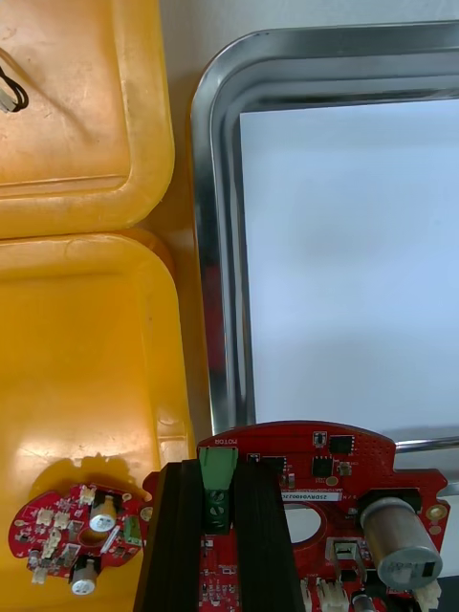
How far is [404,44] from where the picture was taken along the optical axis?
15.7 centimetres

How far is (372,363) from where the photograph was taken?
235mm

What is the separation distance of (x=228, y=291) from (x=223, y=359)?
3.8 cm

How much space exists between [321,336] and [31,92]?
0.202m

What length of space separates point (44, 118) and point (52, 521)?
0.243 metres

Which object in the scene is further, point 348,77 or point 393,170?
point 393,170

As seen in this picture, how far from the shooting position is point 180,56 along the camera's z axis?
7.14 inches

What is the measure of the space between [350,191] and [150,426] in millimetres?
186

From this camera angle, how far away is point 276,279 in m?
0.215

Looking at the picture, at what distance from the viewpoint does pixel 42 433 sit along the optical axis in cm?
23.8

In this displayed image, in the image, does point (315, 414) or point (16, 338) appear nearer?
point (16, 338)

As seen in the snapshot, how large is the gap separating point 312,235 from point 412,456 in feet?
0.543

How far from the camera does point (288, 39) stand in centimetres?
15.5

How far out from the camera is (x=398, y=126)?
19.5cm

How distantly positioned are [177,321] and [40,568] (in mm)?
233

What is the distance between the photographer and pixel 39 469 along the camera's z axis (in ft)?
0.808

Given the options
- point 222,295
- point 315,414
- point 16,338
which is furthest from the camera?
point 315,414

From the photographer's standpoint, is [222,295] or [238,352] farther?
[238,352]

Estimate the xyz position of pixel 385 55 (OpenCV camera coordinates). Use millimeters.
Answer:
(71, -103, 158)

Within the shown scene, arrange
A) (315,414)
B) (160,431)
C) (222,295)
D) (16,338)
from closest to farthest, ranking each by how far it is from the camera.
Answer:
1. (160,431)
2. (222,295)
3. (16,338)
4. (315,414)

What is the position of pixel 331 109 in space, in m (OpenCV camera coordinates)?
(0.056, -0.095, 0.190)

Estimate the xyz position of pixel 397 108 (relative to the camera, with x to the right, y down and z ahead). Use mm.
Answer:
(91, -97, 192)

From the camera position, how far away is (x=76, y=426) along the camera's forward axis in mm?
238
